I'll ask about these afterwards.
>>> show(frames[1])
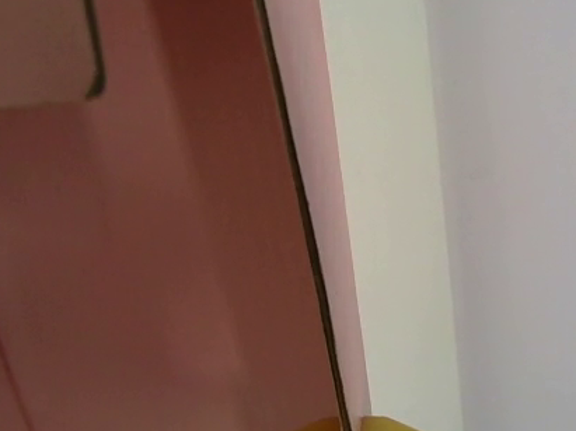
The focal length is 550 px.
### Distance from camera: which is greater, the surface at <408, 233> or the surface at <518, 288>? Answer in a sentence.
The more distant is the surface at <518, 288>.

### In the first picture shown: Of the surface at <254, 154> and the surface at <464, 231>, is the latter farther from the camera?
Yes.

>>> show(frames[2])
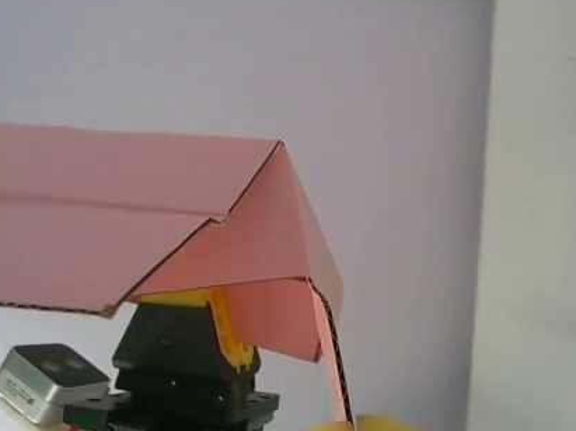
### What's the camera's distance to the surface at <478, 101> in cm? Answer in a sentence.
The camera is 67.7cm from the surface at <478, 101>.

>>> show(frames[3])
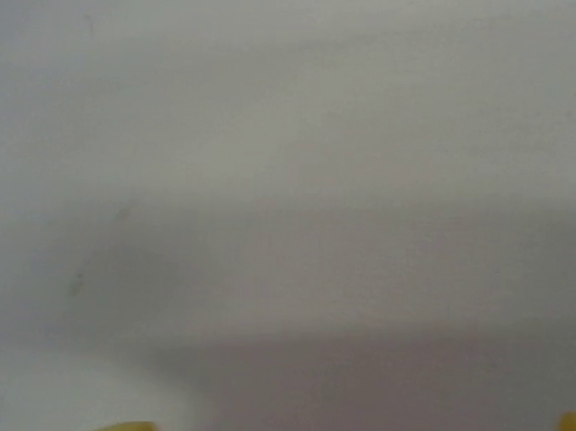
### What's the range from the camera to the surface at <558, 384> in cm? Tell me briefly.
Approximately 17.5cm.

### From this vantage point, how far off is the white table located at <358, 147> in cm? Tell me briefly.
Estimated at 26.5cm.

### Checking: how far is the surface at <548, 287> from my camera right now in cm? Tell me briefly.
Approximately 18.9cm.

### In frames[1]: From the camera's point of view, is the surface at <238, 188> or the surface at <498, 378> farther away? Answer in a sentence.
The surface at <498, 378> is deeper.

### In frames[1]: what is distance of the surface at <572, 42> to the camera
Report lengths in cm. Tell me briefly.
Around 40.2cm.

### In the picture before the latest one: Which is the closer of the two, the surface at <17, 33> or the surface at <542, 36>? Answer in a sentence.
That would be the surface at <542, 36>.

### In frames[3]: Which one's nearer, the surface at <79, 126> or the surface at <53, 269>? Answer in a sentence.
The surface at <53, 269> is nearer the lens.

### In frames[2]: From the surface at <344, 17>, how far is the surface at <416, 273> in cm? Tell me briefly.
approx 33.4cm

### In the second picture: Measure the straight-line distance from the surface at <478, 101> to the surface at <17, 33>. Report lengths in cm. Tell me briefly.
Looks like 57.4cm.

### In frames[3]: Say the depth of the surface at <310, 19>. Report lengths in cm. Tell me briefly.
32.5cm, roughly.

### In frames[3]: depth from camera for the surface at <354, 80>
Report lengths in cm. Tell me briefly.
28.5cm.

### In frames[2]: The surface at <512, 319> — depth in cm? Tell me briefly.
51.9cm, roughly.

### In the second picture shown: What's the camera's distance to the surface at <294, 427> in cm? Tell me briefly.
Close to 65.5cm.

